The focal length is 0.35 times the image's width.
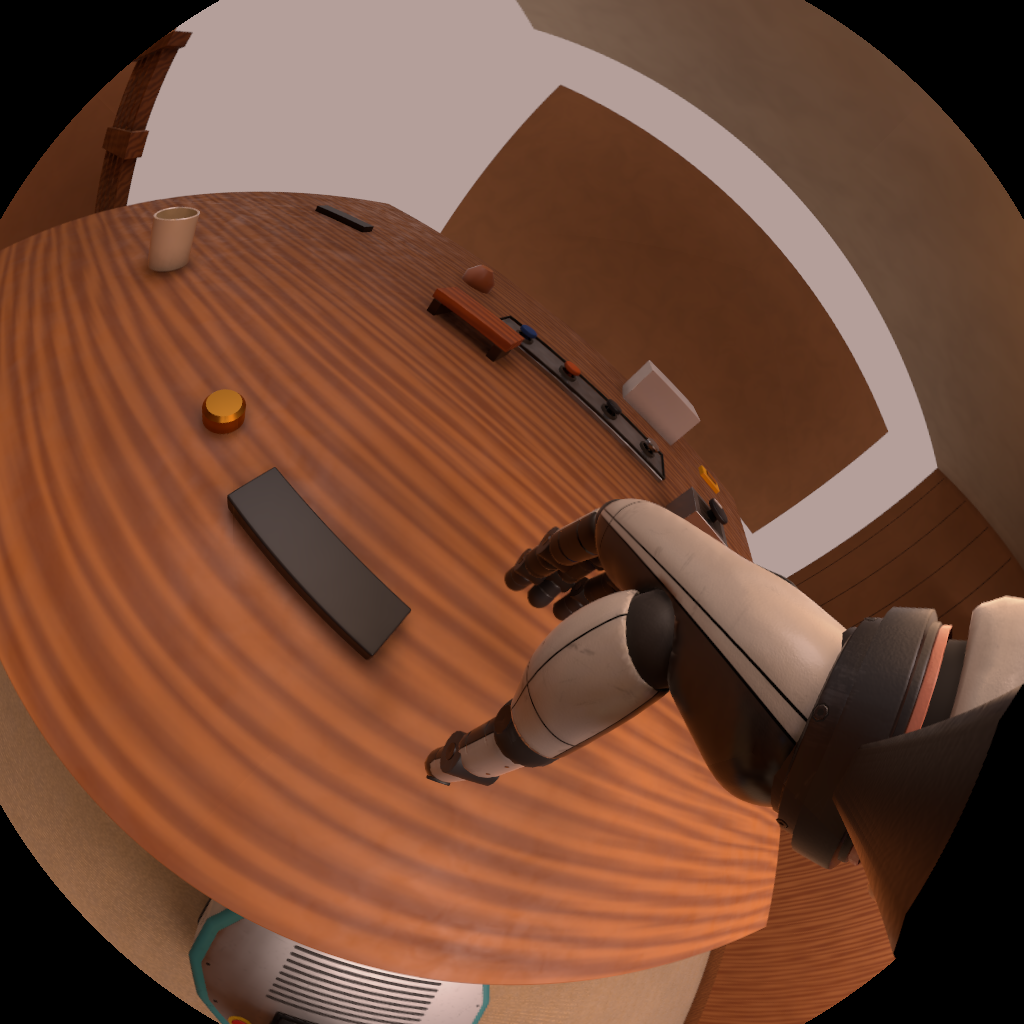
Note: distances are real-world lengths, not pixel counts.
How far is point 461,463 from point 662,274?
14.346 ft

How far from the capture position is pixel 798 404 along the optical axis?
11.350 feet

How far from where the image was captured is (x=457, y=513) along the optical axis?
0.357m

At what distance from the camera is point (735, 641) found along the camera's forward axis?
6.7cm

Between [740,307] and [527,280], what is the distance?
2673 millimetres

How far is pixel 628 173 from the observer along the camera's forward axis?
103.21 inches

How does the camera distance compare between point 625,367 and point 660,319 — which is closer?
point 660,319

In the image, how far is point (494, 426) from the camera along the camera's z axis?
1.596 feet

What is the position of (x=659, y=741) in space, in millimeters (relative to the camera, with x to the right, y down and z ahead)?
(176, 274, 337)

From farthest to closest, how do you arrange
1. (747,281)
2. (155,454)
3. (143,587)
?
1. (747,281)
2. (155,454)
3. (143,587)

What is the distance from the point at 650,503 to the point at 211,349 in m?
0.440

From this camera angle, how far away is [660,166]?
243.4 cm

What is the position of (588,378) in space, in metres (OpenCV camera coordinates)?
(0.206, -0.360, 0.897)

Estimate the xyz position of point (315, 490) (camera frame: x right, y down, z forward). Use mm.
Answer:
(-168, -18, 272)

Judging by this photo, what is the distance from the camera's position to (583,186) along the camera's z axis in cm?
289.0

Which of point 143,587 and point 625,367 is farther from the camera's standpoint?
point 625,367

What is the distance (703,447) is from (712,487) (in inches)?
176.06

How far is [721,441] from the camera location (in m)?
4.185

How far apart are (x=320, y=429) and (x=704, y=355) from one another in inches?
181.52

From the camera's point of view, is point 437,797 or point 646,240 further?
point 646,240

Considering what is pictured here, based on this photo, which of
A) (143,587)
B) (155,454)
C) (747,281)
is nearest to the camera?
(143,587)

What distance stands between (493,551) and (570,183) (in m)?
4.753

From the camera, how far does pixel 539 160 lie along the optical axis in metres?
2.795
